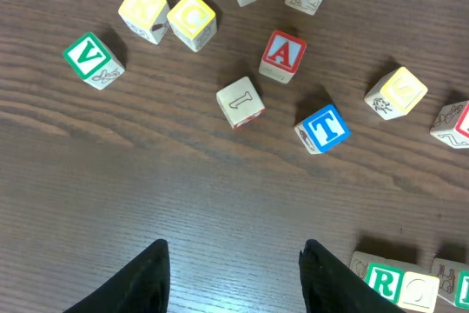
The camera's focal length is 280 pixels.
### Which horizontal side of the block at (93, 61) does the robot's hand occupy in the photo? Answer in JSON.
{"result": "right"}

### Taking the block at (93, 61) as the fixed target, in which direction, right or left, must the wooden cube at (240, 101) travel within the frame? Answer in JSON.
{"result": "left"}

